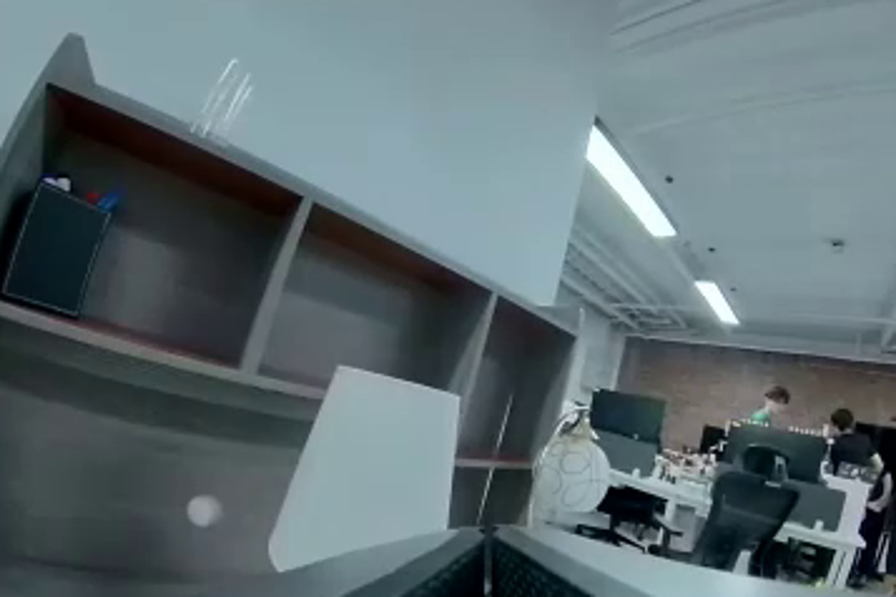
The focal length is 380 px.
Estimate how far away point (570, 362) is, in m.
0.728
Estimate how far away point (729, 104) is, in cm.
163.3
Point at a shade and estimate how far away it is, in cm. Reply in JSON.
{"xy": [367, 465], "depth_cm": 25.8}
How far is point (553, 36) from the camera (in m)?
0.822
